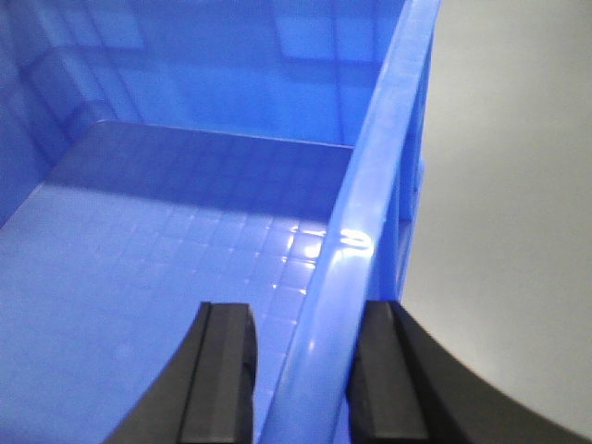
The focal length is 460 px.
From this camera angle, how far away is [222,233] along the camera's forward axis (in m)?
0.336

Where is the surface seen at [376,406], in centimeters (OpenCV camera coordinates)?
(1.4, 3.6, 8.1)

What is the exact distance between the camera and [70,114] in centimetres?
40.0

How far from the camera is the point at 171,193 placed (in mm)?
363

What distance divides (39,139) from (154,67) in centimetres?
11.2

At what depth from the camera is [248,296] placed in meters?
0.300

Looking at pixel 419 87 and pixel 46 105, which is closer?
pixel 419 87

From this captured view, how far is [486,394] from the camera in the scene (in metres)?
0.074

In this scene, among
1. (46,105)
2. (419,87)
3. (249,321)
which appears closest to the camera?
(249,321)

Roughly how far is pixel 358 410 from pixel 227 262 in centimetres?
23.6

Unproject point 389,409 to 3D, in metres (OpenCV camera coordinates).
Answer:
(0.017, 0.036, 0.081)

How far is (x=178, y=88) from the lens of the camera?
369 mm

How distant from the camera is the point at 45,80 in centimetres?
37.8

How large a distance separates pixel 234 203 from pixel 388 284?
0.456 feet

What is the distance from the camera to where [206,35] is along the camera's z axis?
13.68 inches

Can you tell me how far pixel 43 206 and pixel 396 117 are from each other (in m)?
0.342

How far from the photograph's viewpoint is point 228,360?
91 millimetres

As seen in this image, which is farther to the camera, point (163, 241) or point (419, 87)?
point (163, 241)

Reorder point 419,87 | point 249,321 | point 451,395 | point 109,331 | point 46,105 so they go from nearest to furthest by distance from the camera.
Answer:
point 451,395
point 249,321
point 419,87
point 109,331
point 46,105

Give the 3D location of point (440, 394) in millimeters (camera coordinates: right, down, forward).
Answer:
(23, 30, 74)

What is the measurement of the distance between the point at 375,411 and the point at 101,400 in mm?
249

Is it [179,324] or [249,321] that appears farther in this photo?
[179,324]

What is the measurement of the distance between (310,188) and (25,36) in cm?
26.4
